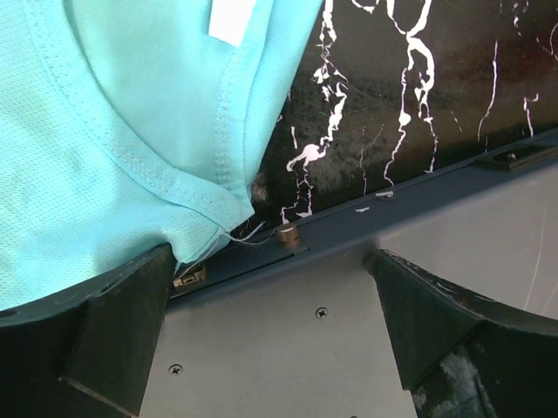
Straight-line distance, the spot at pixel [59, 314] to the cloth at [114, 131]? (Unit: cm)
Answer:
8.9 cm
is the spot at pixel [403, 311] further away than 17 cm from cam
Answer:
no
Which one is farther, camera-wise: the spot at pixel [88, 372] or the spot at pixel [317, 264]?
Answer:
the spot at pixel [317, 264]
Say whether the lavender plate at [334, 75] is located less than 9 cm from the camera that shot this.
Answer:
I don't see a lavender plate.
